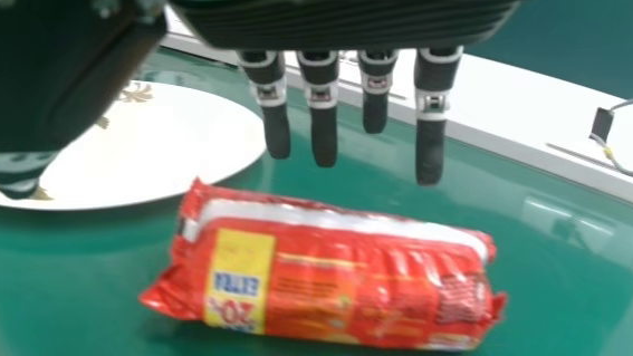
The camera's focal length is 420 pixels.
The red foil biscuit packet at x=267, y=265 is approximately 5 cm in width.
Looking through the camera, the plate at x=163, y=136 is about 35 cm away.
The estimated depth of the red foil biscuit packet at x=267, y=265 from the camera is 15 cm.
